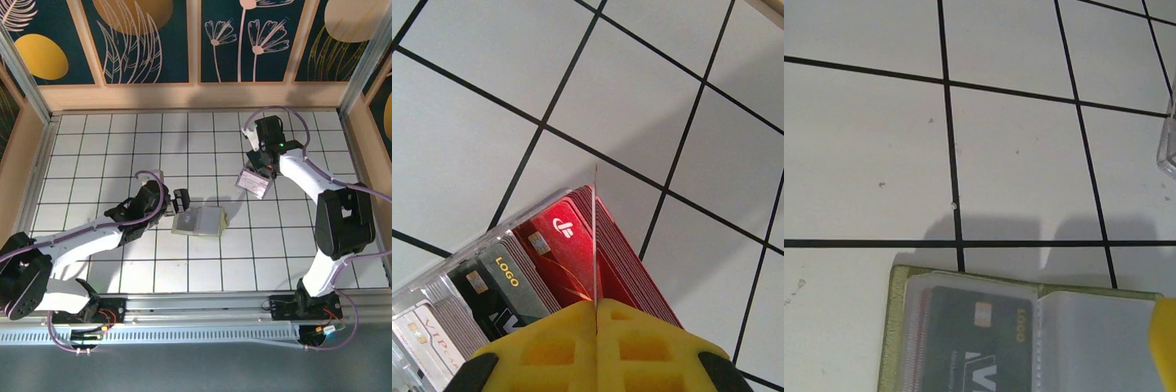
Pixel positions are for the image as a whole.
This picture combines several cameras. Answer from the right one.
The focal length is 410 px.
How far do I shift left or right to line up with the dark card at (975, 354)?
Right by 14 millimeters
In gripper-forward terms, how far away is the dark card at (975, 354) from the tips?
Approx. 62 millimeters
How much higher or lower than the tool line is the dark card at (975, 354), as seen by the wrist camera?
Down by 88 millimeters
